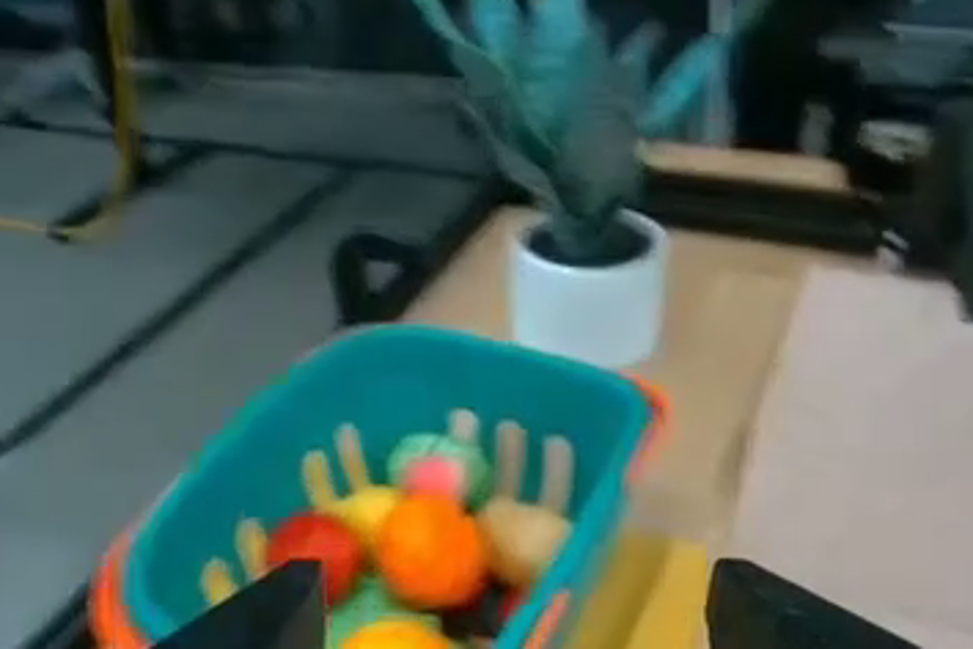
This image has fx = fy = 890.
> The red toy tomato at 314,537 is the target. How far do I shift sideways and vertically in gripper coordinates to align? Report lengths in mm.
61 mm left, 115 mm down
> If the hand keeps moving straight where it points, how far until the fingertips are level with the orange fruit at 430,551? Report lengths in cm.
24.6 cm
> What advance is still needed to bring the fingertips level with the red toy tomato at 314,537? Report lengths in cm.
25.8 cm
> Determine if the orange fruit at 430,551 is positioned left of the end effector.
yes
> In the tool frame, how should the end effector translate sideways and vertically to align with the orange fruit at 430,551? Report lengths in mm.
10 mm left, 115 mm down
